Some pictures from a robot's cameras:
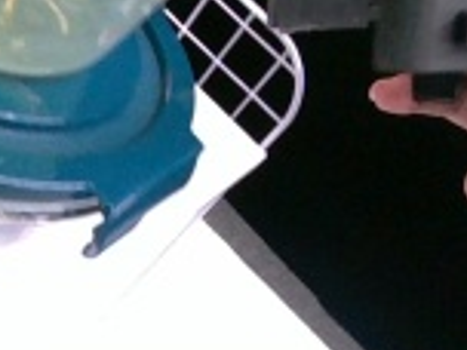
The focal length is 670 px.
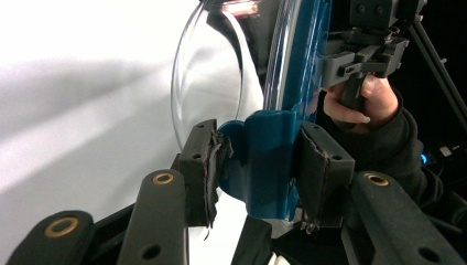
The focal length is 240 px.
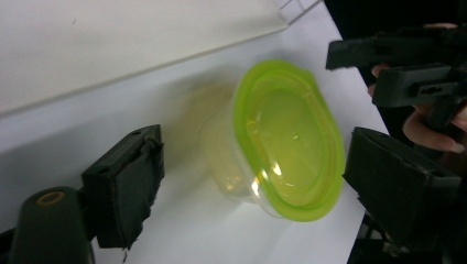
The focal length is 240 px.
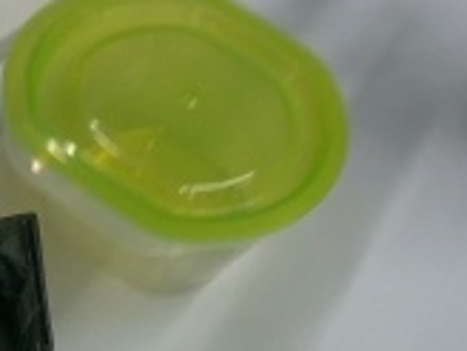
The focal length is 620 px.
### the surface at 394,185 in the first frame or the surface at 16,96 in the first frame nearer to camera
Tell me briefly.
Looks like the surface at 16,96 in the first frame.

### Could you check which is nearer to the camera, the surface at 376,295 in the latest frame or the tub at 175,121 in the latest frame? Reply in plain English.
The tub at 175,121 in the latest frame, by the look of it.

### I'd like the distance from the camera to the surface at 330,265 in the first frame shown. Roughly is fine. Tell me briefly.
About 1.4 meters from the camera.

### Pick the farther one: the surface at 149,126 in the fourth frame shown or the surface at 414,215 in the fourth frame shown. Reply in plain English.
Looks like the surface at 414,215 in the fourth frame shown.

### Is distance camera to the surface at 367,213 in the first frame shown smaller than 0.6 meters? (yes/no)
No.

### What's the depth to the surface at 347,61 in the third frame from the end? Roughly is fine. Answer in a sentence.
That's 0.2 meters.

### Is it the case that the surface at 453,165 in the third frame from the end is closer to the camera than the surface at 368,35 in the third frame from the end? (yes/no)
No.

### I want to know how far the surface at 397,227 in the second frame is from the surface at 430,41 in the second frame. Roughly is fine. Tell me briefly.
Estimated: 1.1 meters.

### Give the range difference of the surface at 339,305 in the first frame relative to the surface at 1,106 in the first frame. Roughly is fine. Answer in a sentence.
Depth difference is 1.3 meters.

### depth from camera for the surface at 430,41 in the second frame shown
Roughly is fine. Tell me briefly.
Looks like 0.9 meters.

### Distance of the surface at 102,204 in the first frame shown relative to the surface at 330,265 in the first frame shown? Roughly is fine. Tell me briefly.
Around 1.3 meters, point to point.

